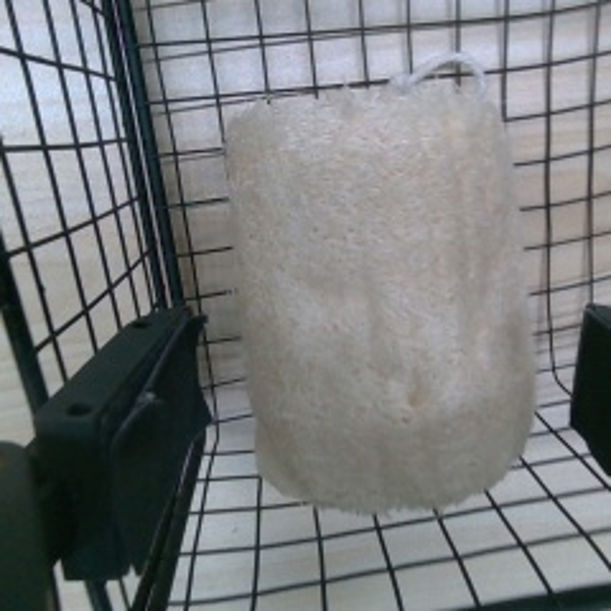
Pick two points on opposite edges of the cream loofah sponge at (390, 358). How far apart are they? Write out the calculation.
Real size ≈ 7.6 cm
Endpoints: (356, 89), (410, 508)
Size in the image = √((410 - 356)² + (508 - 89)²) = 422 px
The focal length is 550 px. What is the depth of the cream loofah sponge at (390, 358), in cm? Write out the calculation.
Depth = focal length × real size / size in the image = 550 × 7.6 / 422 = 9.9 cm
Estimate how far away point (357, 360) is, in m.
0.099
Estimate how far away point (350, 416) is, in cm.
10.1
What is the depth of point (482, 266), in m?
0.101
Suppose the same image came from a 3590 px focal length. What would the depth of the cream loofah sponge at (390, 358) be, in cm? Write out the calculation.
Depth = focal length × real size / size in the image = 3590 × 7.6 / 422 = 64.7 cm
